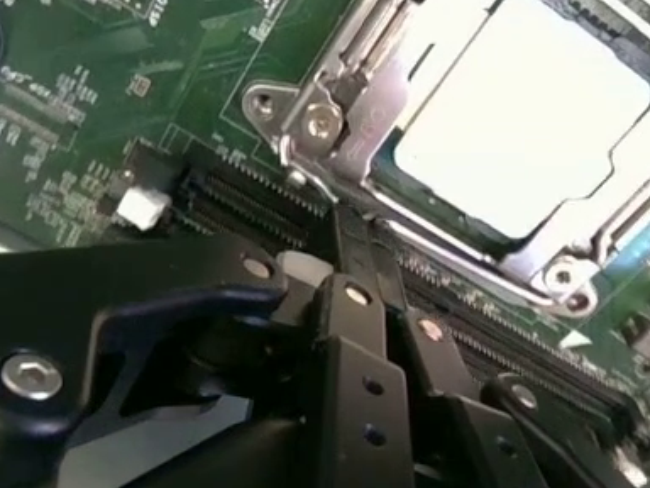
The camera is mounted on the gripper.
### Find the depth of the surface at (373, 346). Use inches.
4.2 in.

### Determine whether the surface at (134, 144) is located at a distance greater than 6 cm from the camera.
Yes.

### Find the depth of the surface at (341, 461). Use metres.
0.074 m.

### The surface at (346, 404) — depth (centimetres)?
8.4 cm.

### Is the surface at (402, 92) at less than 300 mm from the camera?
Yes.

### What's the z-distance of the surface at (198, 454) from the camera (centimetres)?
7.5 cm.

